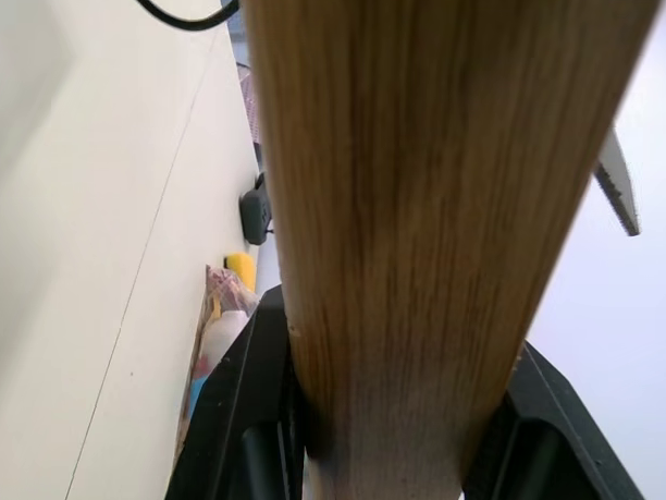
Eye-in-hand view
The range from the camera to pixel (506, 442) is 6.1 cm.
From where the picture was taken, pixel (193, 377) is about 41.3 cm away.
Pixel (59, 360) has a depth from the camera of 22.9 cm.
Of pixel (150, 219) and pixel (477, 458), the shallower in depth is pixel (477, 458).
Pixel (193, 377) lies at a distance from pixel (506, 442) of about 39.9 cm.
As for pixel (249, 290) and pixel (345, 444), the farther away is pixel (249, 290).
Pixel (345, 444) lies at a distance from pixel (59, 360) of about 22.5 cm.
